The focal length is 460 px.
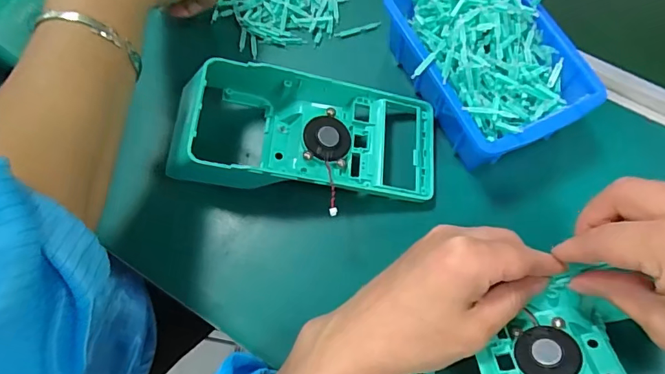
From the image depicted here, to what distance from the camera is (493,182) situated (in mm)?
333

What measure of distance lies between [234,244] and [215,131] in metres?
0.084

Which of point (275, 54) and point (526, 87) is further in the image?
point (275, 54)

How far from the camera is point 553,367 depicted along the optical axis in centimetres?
25.4

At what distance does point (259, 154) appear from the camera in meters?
0.346

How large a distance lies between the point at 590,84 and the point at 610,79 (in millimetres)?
76

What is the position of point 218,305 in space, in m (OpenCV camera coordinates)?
(-0.078, 0.081, 0.311)

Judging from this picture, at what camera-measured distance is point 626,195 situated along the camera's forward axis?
23.7 cm

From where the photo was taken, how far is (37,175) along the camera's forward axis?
0.194m

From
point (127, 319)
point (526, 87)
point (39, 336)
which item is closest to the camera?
point (39, 336)

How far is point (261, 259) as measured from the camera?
32.2cm

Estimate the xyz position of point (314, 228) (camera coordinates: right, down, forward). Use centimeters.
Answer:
(-1.3, 3.0, 32.5)

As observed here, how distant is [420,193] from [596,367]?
147mm

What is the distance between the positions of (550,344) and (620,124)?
0.186 meters

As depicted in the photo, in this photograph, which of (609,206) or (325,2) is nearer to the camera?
(609,206)

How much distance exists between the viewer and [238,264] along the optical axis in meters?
0.319

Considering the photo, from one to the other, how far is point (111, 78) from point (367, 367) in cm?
20.5

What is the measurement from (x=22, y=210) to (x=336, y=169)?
19.0 centimetres

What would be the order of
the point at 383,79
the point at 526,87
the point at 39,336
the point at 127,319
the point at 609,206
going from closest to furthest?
1. the point at 39,336
2. the point at 609,206
3. the point at 526,87
4. the point at 383,79
5. the point at 127,319

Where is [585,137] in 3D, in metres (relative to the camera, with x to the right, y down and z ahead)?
(0.188, -0.037, 0.340)

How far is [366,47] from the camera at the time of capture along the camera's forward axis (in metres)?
0.373

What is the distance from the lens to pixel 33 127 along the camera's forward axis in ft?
0.646

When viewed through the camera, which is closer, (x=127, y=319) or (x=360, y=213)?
(x=360, y=213)
